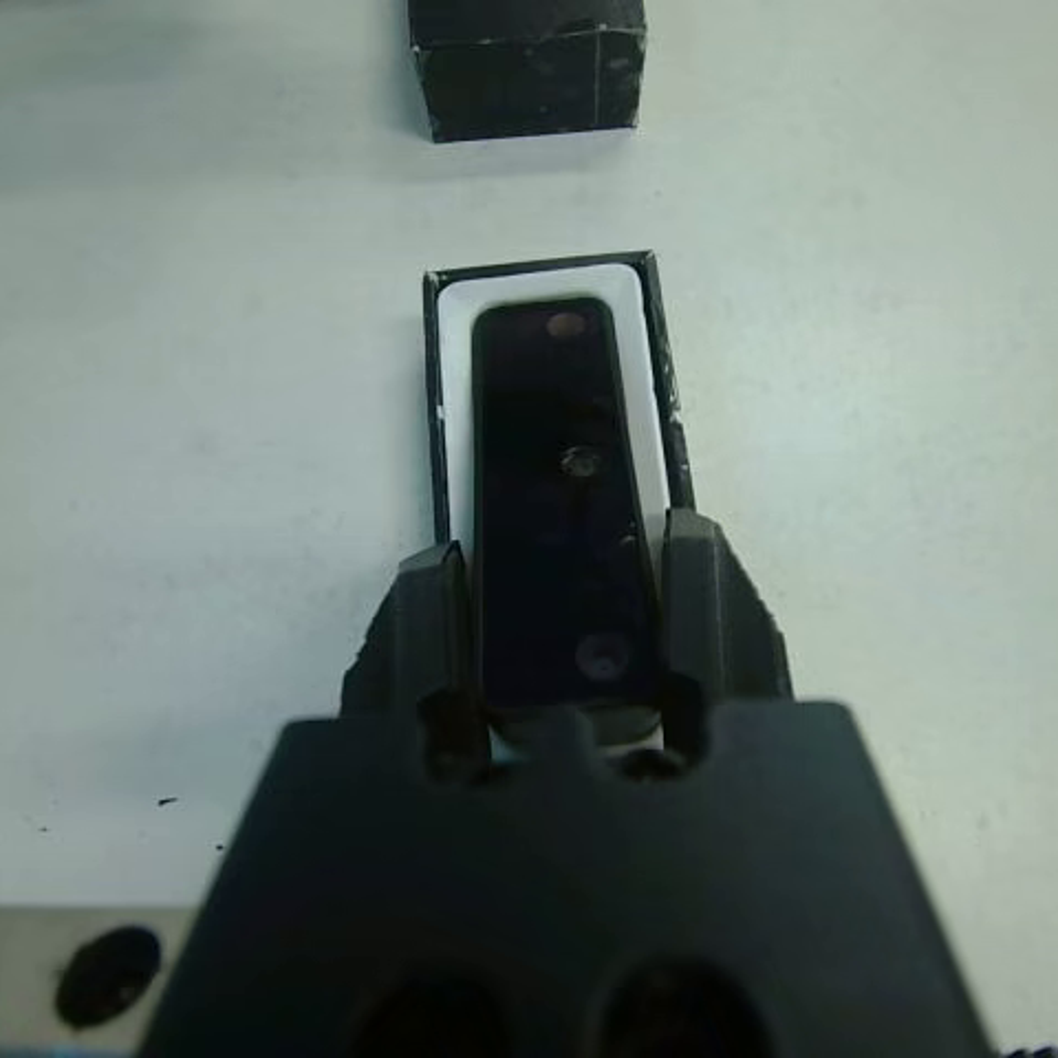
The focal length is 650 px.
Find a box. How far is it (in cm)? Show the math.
Location: (510, 67)
Opposite edges: (417, 71), (642, 71)
Apparent size = 642 - 417 = 225 px
Physical size ≈ 5.3 cm
Distance = focal length · physical size / apparent size = 650 · 5.3 / 225 = 15.3 cm
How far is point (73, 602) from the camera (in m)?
0.139
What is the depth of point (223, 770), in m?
0.131
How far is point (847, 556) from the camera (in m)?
0.143
